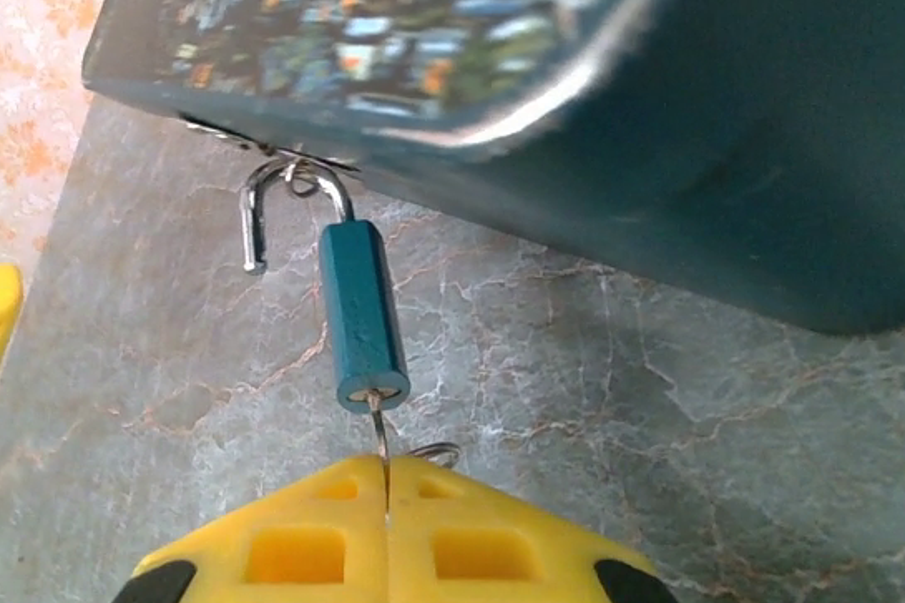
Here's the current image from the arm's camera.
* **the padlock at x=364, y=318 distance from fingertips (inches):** 1.0
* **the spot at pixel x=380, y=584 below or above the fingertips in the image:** below
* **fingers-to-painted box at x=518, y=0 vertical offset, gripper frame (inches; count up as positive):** +2.7
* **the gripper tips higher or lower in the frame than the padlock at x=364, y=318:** lower
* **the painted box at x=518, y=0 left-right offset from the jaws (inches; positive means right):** +0.3
